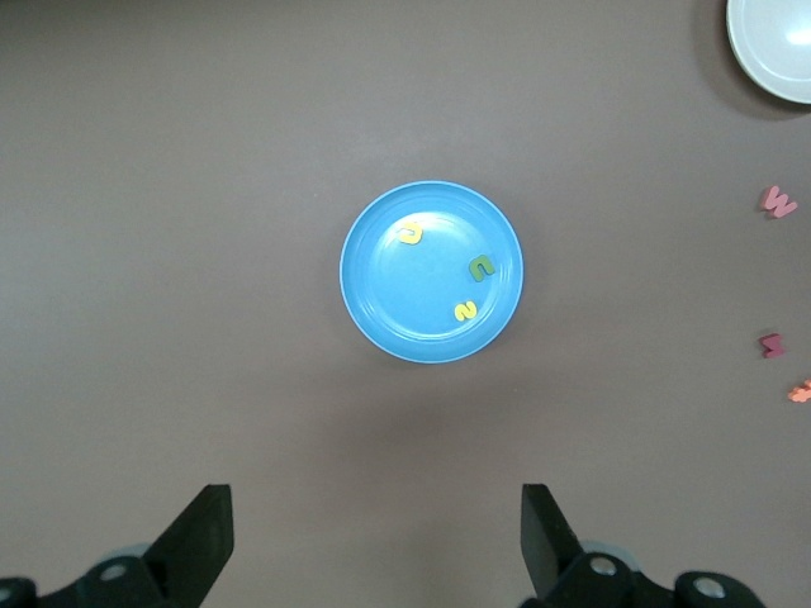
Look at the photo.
The lateral and vertical move bringing the gripper in line with the blue plate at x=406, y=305 is 1cm right and 3cm up.
Counting only the direction the gripper points, the blue plate is ahead of the jaw tips by 40cm.
